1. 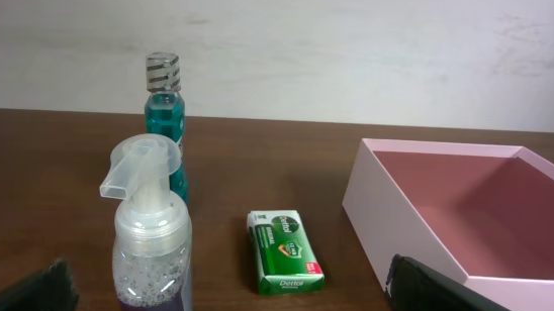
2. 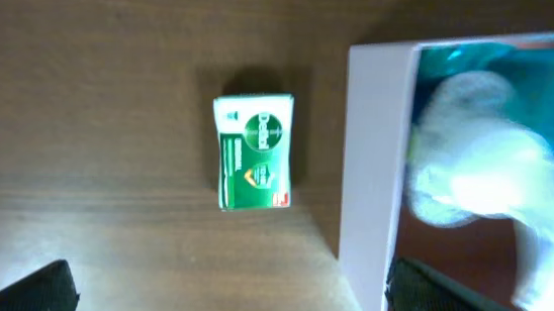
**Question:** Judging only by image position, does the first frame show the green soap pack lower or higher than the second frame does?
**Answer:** lower

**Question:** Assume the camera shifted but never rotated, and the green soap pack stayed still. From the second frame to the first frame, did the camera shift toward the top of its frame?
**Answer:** yes

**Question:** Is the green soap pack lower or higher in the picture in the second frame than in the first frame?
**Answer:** higher

